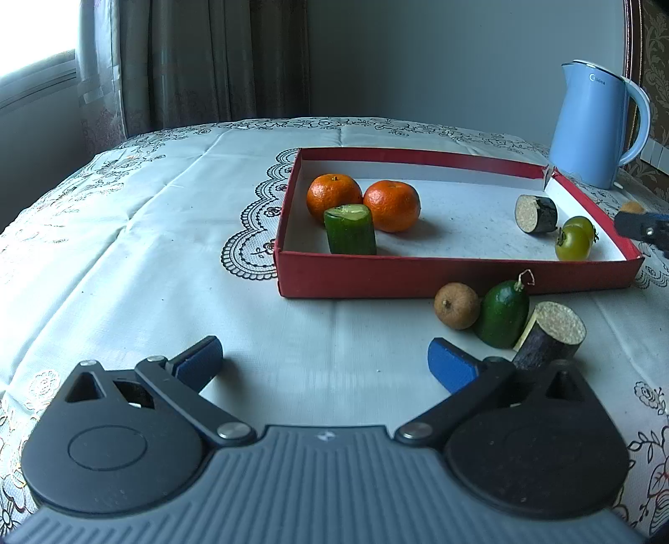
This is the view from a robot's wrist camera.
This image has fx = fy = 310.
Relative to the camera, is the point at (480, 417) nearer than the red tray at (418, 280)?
yep
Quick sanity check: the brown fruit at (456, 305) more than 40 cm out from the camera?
nope
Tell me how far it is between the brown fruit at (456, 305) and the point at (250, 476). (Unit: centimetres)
~13.2 cm
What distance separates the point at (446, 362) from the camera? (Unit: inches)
~4.7 in
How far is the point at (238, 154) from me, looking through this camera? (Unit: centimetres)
~39.2 cm
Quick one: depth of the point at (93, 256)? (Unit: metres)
~0.214 m
